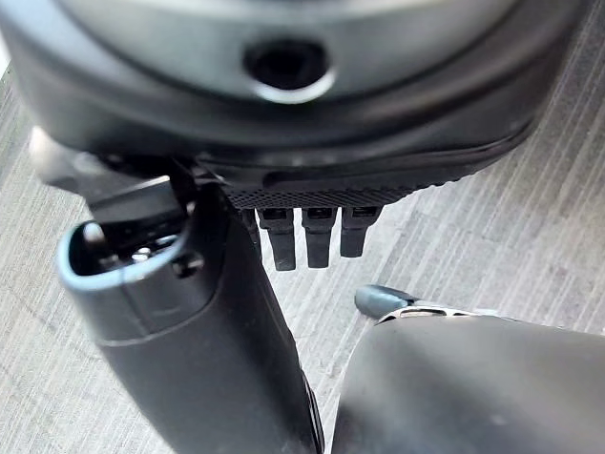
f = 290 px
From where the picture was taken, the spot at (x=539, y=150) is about 22 in away.
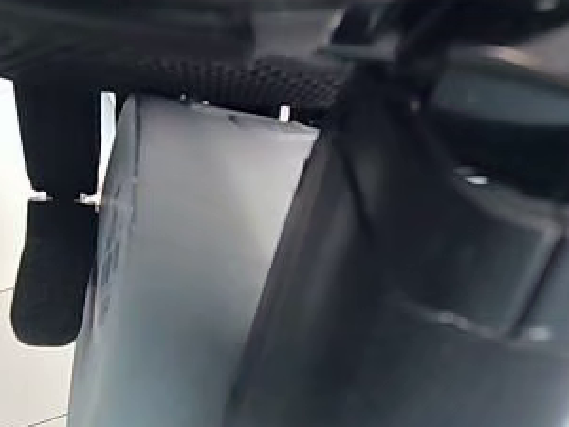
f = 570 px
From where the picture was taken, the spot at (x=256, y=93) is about 4 in away.
